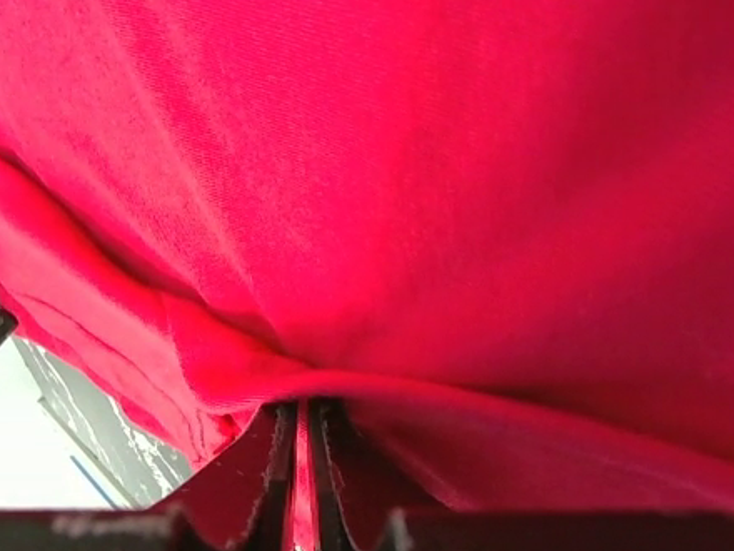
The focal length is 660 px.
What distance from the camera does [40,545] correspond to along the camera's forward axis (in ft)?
0.10

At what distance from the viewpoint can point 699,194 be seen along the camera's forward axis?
0.07m

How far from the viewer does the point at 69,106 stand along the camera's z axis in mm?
167

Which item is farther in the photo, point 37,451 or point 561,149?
point 37,451

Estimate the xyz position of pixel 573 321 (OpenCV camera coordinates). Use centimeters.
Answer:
(2.7, 0.6, 8.9)

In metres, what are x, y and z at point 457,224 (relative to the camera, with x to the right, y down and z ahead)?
(0.013, -0.007, 0.097)

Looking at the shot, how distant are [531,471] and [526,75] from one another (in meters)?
0.06

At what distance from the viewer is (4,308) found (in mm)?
339

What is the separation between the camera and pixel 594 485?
0.318 ft

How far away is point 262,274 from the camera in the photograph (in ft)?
0.44

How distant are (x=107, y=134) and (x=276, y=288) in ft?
0.21

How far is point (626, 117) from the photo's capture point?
2.95 inches

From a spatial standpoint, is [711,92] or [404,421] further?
[404,421]

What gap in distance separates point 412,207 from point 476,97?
2.1cm

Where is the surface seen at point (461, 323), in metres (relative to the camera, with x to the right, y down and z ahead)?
(0.014, 0.007, 0.103)

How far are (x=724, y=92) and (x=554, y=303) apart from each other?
32 millimetres

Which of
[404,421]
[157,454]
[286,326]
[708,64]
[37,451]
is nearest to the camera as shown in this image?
[708,64]

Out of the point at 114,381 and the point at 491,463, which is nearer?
the point at 491,463

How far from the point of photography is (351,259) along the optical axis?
0.377 feet

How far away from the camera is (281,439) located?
0.352ft

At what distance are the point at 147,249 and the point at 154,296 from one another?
0.052 feet

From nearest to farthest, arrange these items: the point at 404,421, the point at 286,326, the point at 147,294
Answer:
the point at 404,421 → the point at 286,326 → the point at 147,294

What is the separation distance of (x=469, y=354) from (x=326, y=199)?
35mm
